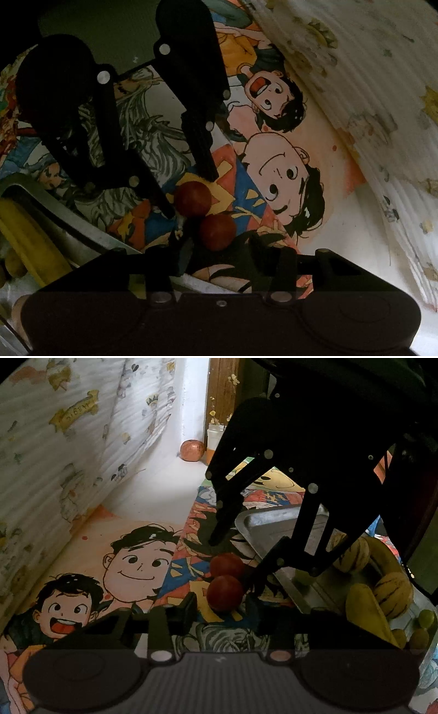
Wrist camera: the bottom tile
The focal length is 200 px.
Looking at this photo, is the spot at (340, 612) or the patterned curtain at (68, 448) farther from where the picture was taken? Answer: the spot at (340, 612)
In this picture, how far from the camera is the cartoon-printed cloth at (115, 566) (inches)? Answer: 7.7 inches
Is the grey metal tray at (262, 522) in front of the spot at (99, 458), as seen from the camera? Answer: no
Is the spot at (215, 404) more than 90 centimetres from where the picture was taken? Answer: no
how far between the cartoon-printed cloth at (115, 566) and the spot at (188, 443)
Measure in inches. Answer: 15.8 inches
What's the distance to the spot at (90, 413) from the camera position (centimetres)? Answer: 14.5 centimetres
